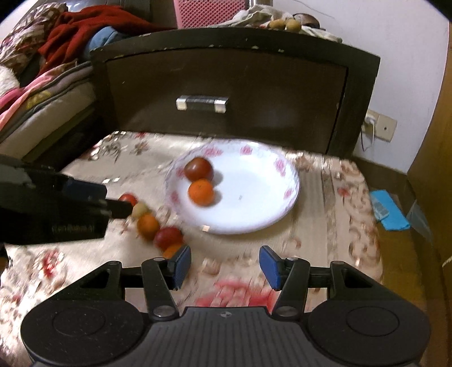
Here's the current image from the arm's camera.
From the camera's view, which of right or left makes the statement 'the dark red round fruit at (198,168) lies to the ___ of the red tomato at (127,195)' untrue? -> Left
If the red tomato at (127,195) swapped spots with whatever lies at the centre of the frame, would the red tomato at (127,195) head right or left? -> Right
